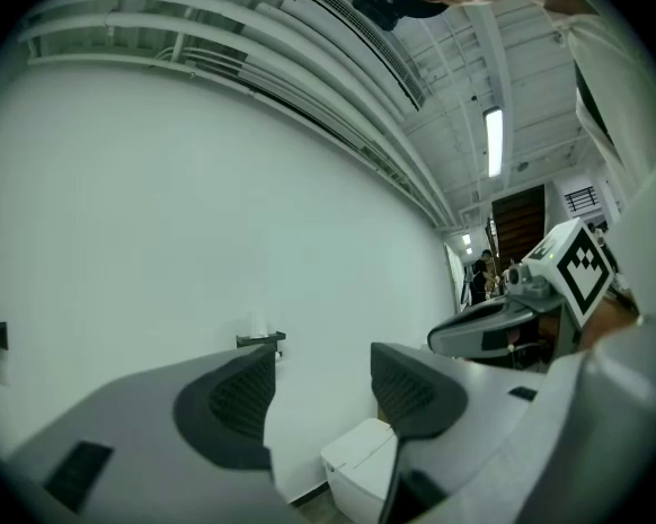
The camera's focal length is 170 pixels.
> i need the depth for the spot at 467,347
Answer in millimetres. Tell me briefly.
The z-distance from the camera to the spot at 467,347 is 127 millimetres.
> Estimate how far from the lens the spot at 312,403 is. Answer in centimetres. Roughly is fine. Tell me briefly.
In camera coordinates, the spot at 312,403 has a depth of 66 centimetres.
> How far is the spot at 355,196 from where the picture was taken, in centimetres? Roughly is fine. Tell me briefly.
The spot at 355,196 sits 136 centimetres from the camera.
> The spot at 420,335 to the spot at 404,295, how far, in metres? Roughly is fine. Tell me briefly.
Measured in 3D, the distance from the spot at 420,335 to the spot at 404,295 is 0.60 metres.
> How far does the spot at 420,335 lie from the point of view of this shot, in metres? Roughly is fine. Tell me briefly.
The z-distance from the camera to the spot at 420,335 is 1.71 metres.
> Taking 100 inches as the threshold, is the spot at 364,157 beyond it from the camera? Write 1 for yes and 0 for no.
0
